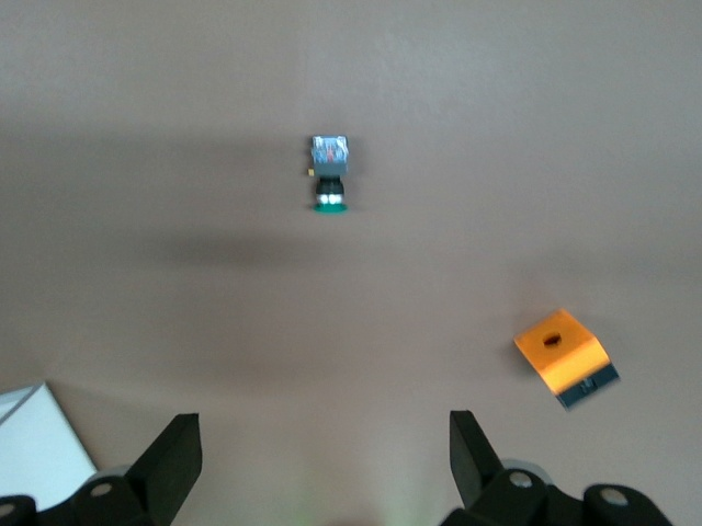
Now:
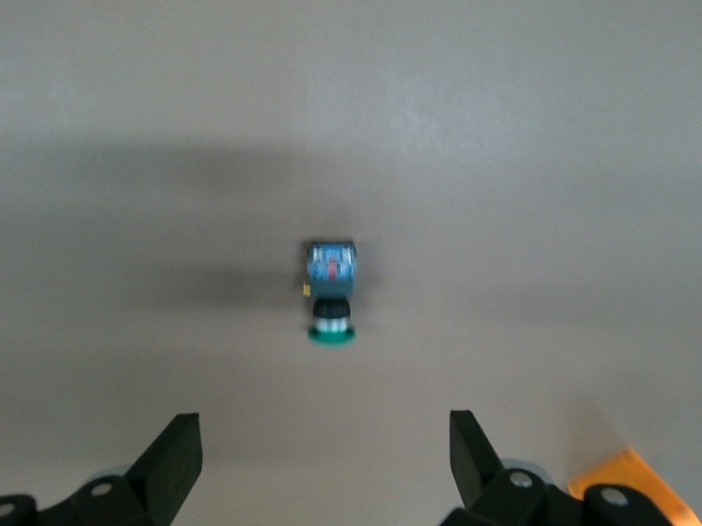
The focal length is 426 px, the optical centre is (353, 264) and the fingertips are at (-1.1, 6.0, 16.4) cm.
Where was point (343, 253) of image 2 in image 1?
[338, 143]
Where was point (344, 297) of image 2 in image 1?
[339, 177]
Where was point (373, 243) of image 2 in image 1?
[363, 139]
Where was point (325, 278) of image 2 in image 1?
[324, 161]
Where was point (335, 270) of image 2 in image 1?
[332, 155]
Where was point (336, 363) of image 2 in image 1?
[333, 231]
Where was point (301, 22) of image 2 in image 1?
out of view
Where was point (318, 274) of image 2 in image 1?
[319, 158]
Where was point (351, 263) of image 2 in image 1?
[344, 150]
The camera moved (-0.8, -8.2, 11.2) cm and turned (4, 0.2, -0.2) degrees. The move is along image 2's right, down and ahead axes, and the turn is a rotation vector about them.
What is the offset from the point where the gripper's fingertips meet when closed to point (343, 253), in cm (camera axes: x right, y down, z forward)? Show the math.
In image 1: (338, 143)
Lens distortion: small
With the camera's turn undone = (338, 143) rotated by (-4, -0.2, 0.2) degrees = (337, 174)
Shift in y = 174 − 253 = -79 px
Pixels from centre = 174 − 264 = -90 px
Depth = (focal length × move down − pixels from centre × move ahead) ÷ shift = (426 × (-8.2) − (-90) × 11.2) ÷ (-79) = (-3493.2 − (-1008)) ÷ (-79) = -2485.2 ÷ (-79) = 31.5 cm
Right of the camera = (x − centre x) × depth ÷ focal length = (343 − 353) × 31.5 ÷ 426 = -0.7 cm
Down from the camera = (y − centre y) × depth ÷ focal length = (253 − 264) × 31.5 ÷ 426 = -0.8 cm
From the fingertips = (right, down, depth) − fingertips = (-0.7, -0.8, 31.5) − (-1.1, 6.0, 16.4) = (0.4, -6.8, 15.1) cm
Between the fingers? no
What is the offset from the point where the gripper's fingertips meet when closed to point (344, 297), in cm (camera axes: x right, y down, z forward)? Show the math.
In image 1: (339, 177)
Lens distortion: small
With the camera's turn undone = (339, 177) rotated by (-4, -0.2, 0.2) degrees = (338, 208)
Shift in y = 208 − 297 = -89 px
Pixels from centre = 208 − 264 = -56 px
Depth = (focal length × move down − pixels from centre × move ahead) ÷ shift = (426 × (-8.2) − (-56) × 11.2) ÷ (-89) = (-3493.2 − (-627.2)) ÷ (-89) = -2866 ÷ (-89) = 32.2 cm
Right of the camera = (x − centre x) × depth ÷ focal length = (344 − 353) × 32.2 ÷ 426 = -0.7 cm
Down from the camera = (y − centre y) × depth ÷ focal length = (297 − 264) × 32.2 ÷ 426 = 2.5 cm
From the fingertips = (right, down, depth) − fingertips = (-0.7, 2.5, 32.2) − (-1.1, 6.0, 16.4) = (0.4, -3.5, 15.8) cm
Between the fingers? no
